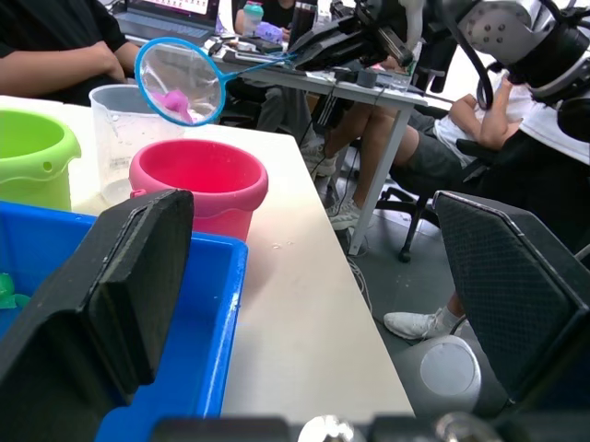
Depth to the spot at pixel column 277, row 337, please. Give it in centimeters. -> 29.1 cm
Which is farther from the spot the photo was taken from, the spot at pixel column 384, row 403 or the spot at pixel column 141, row 377? -> the spot at pixel column 384, row 403
Which of the spot at pixel column 191, row 72 and the spot at pixel column 539, row 324 is at the front, depth-wise? -> the spot at pixel column 539, row 324
Compute the depth of the spot at pixel column 527, row 40 in camera coordinates. Give it in centimeters. -> 32.1 cm
What's the depth of the spot at pixel column 149, row 124 in this frame, in centimeters? -> 34.5 cm
